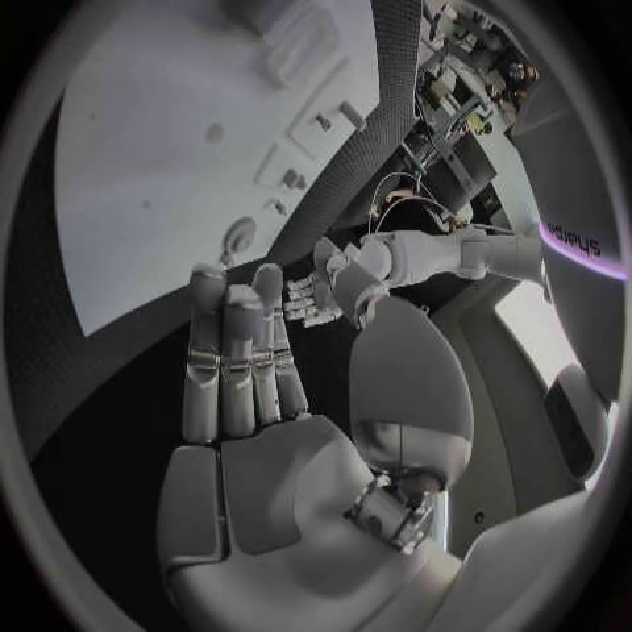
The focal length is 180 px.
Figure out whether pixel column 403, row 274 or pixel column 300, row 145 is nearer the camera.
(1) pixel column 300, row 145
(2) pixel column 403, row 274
(1)
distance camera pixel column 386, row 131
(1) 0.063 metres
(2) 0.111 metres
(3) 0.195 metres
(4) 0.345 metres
(4)
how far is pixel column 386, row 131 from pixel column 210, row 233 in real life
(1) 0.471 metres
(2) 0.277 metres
(1)
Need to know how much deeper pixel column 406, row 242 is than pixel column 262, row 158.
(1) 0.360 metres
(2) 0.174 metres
(2)
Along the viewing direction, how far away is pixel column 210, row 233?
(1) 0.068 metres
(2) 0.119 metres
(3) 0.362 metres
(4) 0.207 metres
(4)
